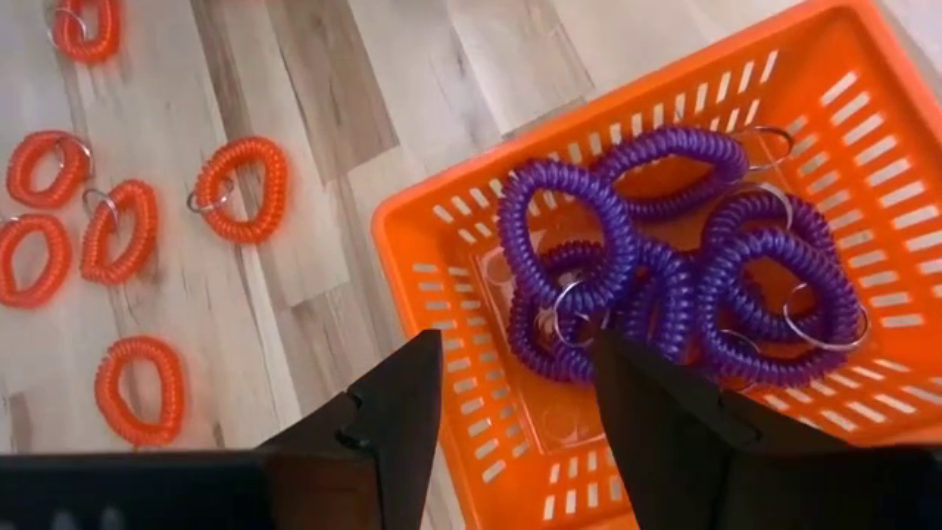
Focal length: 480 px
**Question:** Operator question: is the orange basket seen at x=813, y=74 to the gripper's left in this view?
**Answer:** No.

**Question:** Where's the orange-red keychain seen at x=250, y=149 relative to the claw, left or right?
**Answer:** Easy: left.

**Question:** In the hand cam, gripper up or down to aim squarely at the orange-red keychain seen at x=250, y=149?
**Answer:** Go up.

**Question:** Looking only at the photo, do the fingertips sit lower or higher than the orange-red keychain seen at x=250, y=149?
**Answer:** In the photo, the fingertips appear lower than the orange-red keychain seen at x=250, y=149.

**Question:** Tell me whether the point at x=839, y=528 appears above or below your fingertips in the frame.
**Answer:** The point at x=839, y=528 appears below the fingertips in the frame.

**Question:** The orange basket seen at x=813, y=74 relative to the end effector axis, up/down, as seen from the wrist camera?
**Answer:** 0.060 metres up in the wrist view.

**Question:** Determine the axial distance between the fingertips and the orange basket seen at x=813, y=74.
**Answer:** Something like 0.061 metres.

